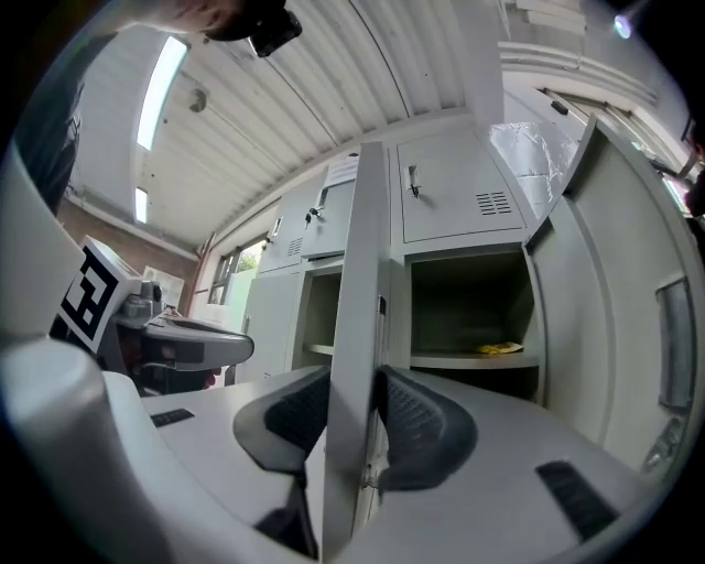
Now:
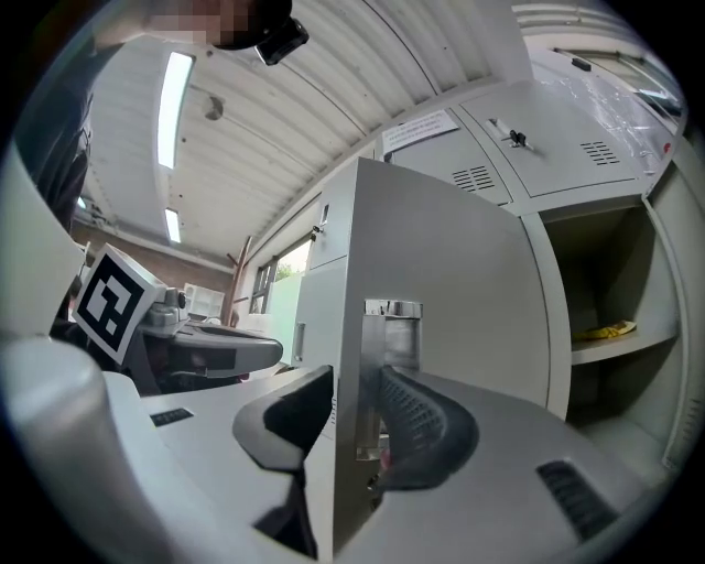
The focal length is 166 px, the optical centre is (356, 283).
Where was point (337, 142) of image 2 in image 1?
[310, 148]
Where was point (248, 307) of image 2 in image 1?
[207, 297]
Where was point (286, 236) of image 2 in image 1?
[252, 228]
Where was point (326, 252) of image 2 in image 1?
[274, 260]
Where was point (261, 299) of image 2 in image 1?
[221, 289]
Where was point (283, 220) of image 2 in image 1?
[250, 214]
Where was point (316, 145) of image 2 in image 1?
[290, 148]
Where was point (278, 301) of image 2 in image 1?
[236, 293]
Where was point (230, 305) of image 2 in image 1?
[192, 295]
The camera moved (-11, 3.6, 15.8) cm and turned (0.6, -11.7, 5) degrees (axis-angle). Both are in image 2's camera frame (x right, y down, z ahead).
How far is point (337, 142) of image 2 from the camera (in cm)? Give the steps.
Same point in image 1: (310, 148)
Lens distortion: too large to triangulate
Estimated depth ~ 138.0 cm
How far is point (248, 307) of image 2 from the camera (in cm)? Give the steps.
Same point in image 1: (207, 297)
Lens distortion: too large to triangulate
Estimated depth ~ 345.4 cm
